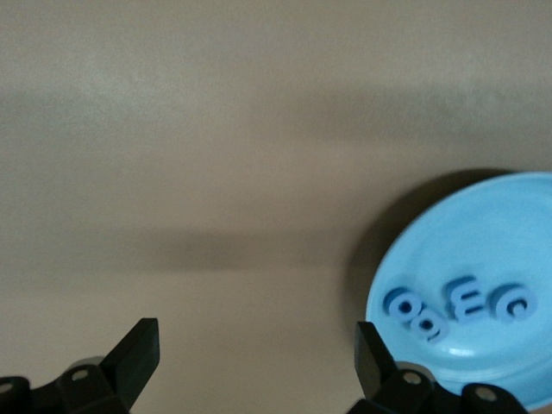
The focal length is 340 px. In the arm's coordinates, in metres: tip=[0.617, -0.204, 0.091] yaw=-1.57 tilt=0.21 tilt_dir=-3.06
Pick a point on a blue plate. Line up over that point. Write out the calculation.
Blue plate: at (483, 233)
Spot straight below the gripper: (262, 255)
Error right in the picture ~ 0.165 m
Error up in the picture ~ 0.016 m
Picture right, in the arm's axes = (cos(yaw), sin(yaw)) = (cos(-1.57), sin(-1.57)) = (0.001, -1.000)
Picture up, in the arm's axes = (-sin(yaw), cos(yaw)) = (1.000, 0.001)
Move = error right * picture right + error up * picture up = 0.165 * (0.001, -1.000) + 0.016 * (1.000, 0.001) = (0.016, -0.165) m
Target = tip + move = (0.617, -0.204) + (0.016, -0.165) = (0.633, -0.369) m
Length of the move = sqrt(0.016**2 + (-0.165)**2) = 0.166 m
Lined up before the move (within 0.02 m)? 0.166 >= 0.02, so no
